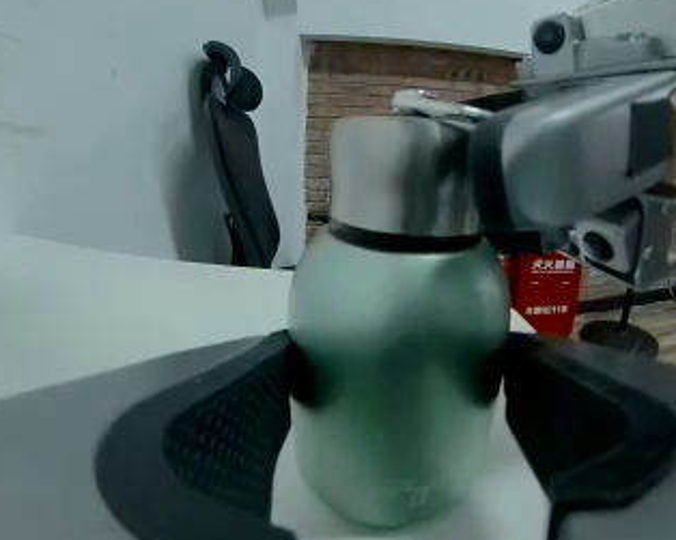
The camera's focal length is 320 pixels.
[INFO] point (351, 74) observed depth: 140.0 centimeters
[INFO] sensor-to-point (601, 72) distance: 9.8 centimeters
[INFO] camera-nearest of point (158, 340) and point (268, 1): point (158, 340)
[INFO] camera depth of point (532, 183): 5.7 centimeters
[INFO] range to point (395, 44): 127.9 centimeters
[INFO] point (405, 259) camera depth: 7.3 centimeters
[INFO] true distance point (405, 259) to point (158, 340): 21.6 centimeters
